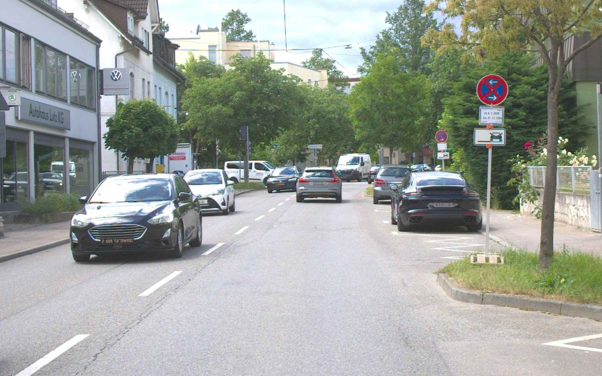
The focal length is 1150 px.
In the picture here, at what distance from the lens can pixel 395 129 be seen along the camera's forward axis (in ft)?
186

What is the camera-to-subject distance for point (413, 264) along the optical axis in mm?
17467

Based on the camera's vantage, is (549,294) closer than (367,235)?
Yes

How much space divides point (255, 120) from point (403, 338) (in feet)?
228

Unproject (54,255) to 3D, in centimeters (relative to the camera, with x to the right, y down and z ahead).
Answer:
(-428, 116, 1991)

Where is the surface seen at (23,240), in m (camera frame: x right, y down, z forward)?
(-5.46, 1.03, 22.54)

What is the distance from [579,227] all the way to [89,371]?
18.5m

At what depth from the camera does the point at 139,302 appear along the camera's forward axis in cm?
1243

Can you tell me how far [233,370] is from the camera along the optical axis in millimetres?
8316

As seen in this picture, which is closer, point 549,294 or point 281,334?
point 281,334

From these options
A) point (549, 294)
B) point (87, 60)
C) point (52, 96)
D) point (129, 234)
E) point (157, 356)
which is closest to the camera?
point (157, 356)

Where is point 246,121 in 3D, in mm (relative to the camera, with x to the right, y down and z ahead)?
(-3748, -4487, 78296)

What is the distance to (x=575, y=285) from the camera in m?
12.1

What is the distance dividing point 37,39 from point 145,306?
99.1 feet

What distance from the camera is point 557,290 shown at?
12.2m

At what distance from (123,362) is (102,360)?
0.20 m

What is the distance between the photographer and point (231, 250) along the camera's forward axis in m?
19.7

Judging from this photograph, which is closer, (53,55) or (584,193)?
(584,193)

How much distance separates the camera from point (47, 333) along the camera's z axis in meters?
10.2

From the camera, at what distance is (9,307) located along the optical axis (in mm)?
12315

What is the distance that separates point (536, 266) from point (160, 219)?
6952 millimetres

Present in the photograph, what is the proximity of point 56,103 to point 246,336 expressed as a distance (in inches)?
1291

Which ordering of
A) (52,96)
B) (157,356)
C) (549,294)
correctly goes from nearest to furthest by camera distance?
(157,356) < (549,294) < (52,96)
